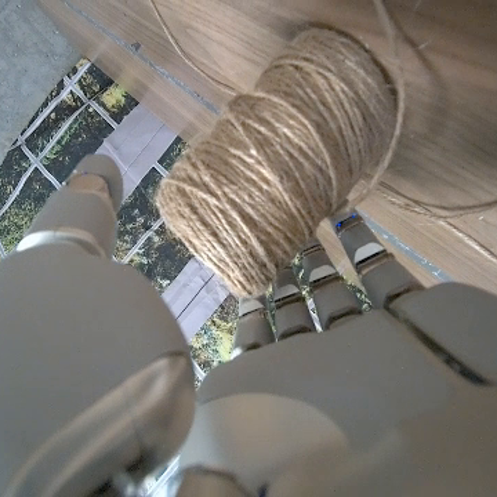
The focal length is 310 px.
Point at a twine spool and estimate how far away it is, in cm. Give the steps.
Pixel: (264, 178)
Edges: (193, 252), (374, 63)
Apparent size = √((374 - 193)² + (252 - 63)²) = 262 px
Actual size ≈ 10.4 cm
Distance from the camera = focal length · actual size / apparent size = 310 · 10.4 / 262 = 12.3 cm
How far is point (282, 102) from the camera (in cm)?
12.4
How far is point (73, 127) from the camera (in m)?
0.790
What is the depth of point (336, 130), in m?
0.125
